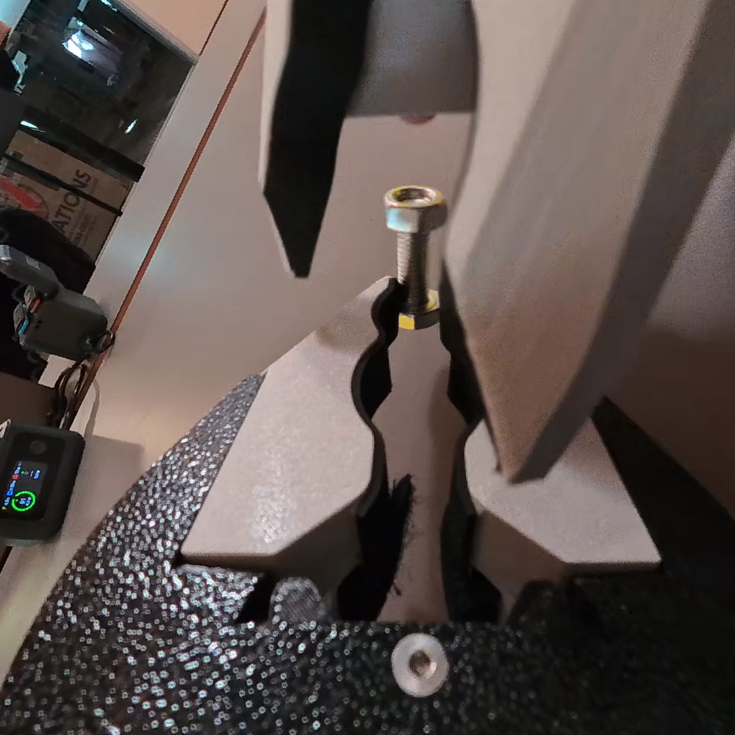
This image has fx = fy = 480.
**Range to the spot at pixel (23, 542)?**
358 mm

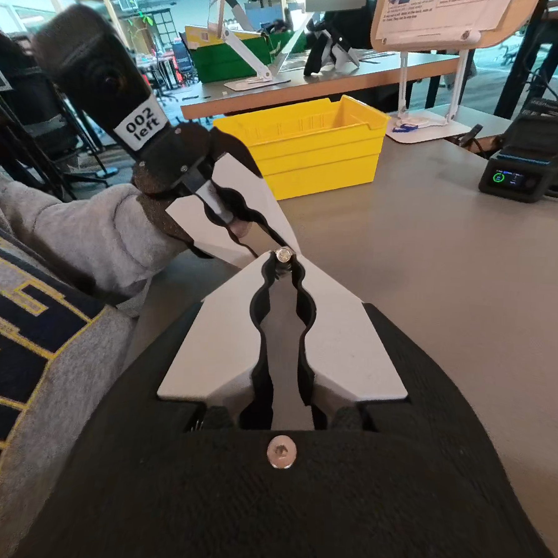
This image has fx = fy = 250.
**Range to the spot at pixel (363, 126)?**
369 mm

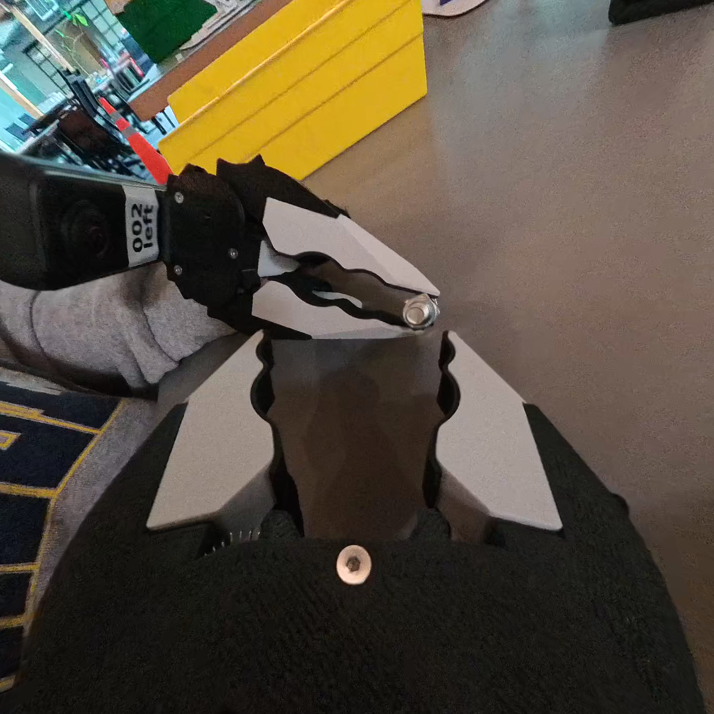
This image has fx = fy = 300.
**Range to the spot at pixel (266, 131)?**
301 mm

